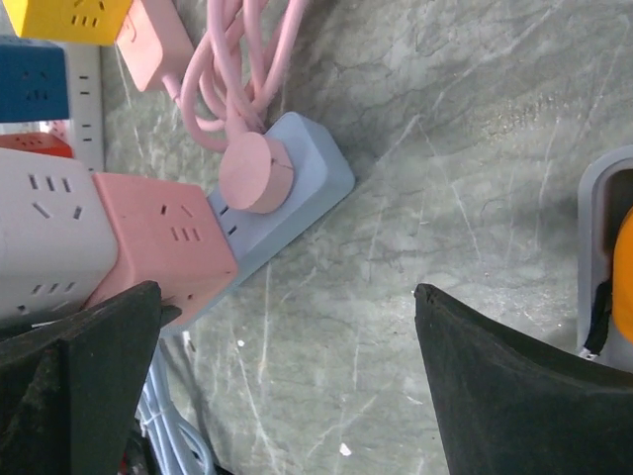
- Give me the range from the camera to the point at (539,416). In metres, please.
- 0.071m
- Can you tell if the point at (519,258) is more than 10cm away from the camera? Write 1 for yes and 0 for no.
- 1
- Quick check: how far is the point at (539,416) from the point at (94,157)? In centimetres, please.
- 42.3cm
